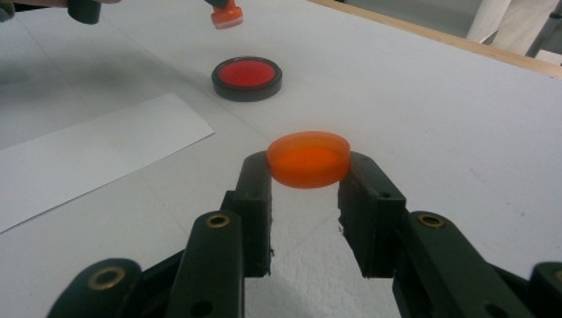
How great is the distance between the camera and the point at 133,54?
13.17 inches

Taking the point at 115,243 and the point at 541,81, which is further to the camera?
the point at 541,81

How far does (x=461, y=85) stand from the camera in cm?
29.3

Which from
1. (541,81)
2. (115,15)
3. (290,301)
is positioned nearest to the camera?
(290,301)

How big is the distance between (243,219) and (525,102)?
0.320 m

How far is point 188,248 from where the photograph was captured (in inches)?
2.40

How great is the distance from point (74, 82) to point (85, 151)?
0.118 metres

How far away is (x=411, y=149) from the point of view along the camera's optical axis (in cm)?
22.2

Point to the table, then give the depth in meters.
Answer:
[423, 100], 0.273 meters

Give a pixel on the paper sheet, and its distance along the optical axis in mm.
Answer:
(86, 159), 209 mm

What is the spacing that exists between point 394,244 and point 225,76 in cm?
24.1

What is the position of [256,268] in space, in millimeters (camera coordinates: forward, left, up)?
(77, 6, -29)

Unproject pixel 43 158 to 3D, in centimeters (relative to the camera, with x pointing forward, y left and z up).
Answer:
(21.0, 17.4, 0.1)

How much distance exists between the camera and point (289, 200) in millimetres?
185

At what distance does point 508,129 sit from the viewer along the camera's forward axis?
242 mm

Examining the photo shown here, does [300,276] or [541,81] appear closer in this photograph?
[300,276]

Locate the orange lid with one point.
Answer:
(308, 159)

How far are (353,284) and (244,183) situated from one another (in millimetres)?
97

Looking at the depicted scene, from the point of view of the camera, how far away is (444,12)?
1.420 meters

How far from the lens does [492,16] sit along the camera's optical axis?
1.490 metres
